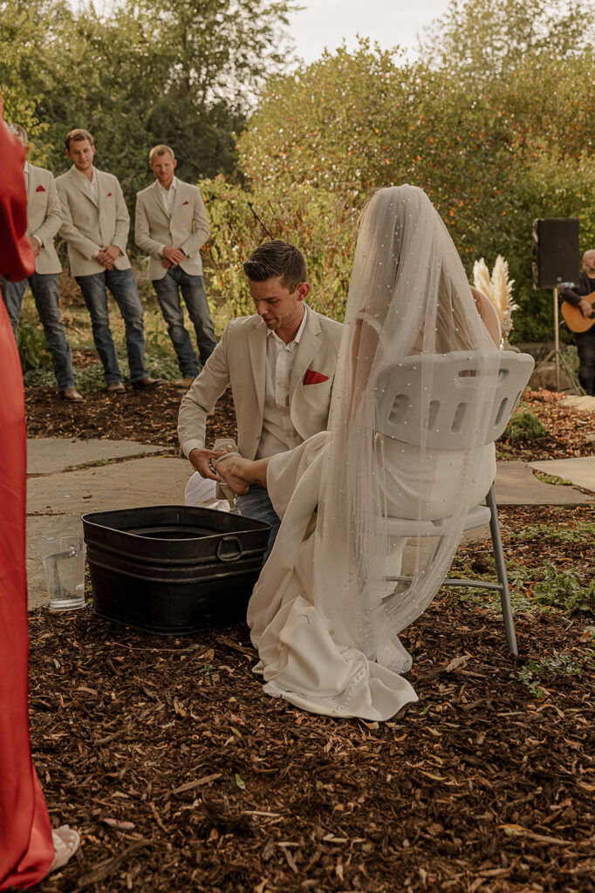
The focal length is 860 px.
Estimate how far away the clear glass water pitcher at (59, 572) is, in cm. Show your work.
Endpoints: (61, 534), (68, 610)
Actual span ≈ 31.1 cm
Span in pixels = √((68 − 61)² + (610 − 534)²) = 76 px
Distance = focal length × actual span ÷ span in pixels = 860 × 31.1 ÷ 76 = 351.9 cm
